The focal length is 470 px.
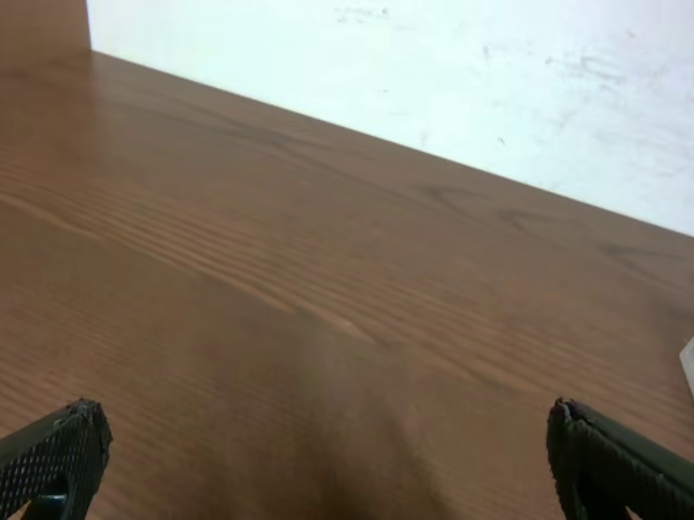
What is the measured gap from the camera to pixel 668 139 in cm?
52.5

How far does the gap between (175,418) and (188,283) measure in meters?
0.110

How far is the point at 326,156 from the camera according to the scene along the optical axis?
0.540 meters

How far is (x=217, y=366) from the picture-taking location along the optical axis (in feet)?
0.936

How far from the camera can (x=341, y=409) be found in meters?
0.281

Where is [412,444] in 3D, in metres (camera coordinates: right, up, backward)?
(0.038, -0.107, -0.273)

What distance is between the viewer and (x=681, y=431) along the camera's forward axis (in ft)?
1.074

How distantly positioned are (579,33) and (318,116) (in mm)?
307

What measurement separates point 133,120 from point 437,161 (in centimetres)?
36.2

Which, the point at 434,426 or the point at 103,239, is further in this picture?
the point at 103,239

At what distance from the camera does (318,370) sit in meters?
0.299

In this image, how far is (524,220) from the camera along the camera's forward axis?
51.8cm

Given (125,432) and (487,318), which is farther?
(487,318)

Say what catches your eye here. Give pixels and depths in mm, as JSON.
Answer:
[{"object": "white wall", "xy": [508, 72], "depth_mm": 529}]

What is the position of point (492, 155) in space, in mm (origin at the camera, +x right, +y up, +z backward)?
(177, 129, -586)

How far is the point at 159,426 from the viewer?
24.6cm

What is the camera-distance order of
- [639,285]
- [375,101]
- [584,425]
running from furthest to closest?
[375,101] → [639,285] → [584,425]

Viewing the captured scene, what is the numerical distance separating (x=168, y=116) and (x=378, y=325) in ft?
1.222
